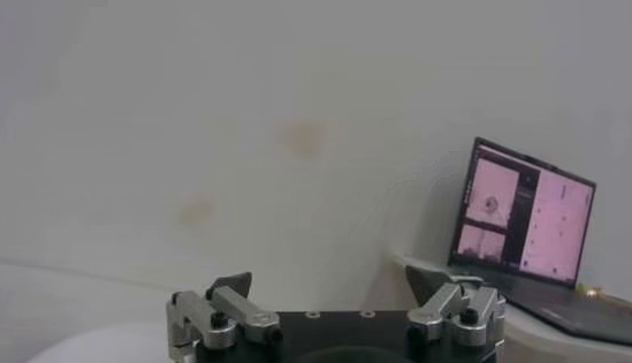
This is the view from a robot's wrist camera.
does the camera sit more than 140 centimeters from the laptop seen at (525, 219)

no

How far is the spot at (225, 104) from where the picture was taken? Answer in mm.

~650 millimeters

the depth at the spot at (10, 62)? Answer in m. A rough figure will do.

~0.57 meters

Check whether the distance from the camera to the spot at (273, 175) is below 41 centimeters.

no

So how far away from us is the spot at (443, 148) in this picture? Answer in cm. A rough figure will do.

~77 centimeters

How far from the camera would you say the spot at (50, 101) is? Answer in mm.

~589 millimeters

